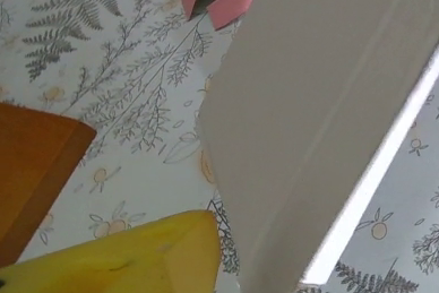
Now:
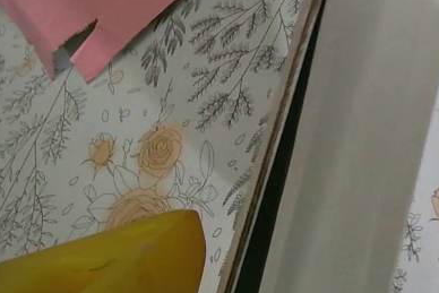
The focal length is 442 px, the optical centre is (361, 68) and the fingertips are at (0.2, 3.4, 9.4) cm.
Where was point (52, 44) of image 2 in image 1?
out of view
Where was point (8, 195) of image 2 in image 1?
[134, 100]
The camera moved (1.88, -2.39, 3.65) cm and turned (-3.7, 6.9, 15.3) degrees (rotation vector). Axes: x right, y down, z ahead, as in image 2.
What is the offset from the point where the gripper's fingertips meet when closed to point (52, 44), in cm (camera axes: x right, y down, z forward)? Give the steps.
Match in image 1: out of view, so can't triangulate
Estimated depth ≈ 27.2 cm
Right of the camera ≈ -19.3 cm
Down from the camera ≈ -1.5 cm
From the fingertips = (right, down, depth) - fingertips = (-19.3, -1.5, 27.2) - (0.2, 3.4, 9.4) = (-19.5, -4.9, 17.8) cm
Would the fingertips close on that exact spot? no
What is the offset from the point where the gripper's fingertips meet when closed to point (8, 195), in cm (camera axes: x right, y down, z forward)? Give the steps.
Match in image 1: (134, 100)
Lens distortion: small
Without the rotation = (134, 100) rotated by (3.7, -6.9, -15.3) degrees = (79, 143)
Disparity in x = 79 - 8 = 71 px
Pixels from centre = 79 - 361 = -282 px
Depth = (focal length · move right - pixels from centre · move ahead) / disparity = (442 · 1.88 - (-282) · 3.65) / 71 = (830.96 - (-1029.3)) / 71 = 1860.26 / 71 = 26.2 cm
Right of the camera ≈ -21.2 cm
Down from the camera ≈ 7.6 cm
From the fingertips = (right, down, depth) - fingertips = (-21.2, 7.6, 26.2) - (0.2, 3.4, 9.4) = (-21.4, 4.2, 16.8) cm
Would the fingertips close on that exact spot? no
